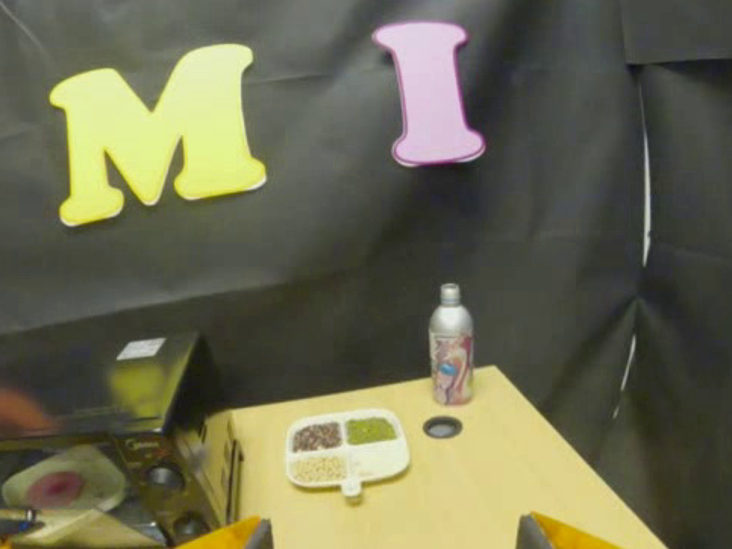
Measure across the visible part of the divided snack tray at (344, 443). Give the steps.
Real size ≈ 15.5 cm
Edges: (286, 461), (406, 446)
Size in pixels = √((406 − 286)² + (461 − 446)²) = 121 px
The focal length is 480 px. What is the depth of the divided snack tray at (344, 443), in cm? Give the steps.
Depth = focal length × real size ÷ size in pixels = 480 × 15.5 ÷ 121 = 61.5 cm
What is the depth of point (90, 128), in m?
0.575
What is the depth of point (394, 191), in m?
0.705
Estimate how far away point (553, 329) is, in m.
0.850
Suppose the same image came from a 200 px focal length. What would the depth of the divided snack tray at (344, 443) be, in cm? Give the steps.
Depth = focal length × real size ÷ size in pixels = 200 × 15.5 ÷ 121 = 25.6 cm
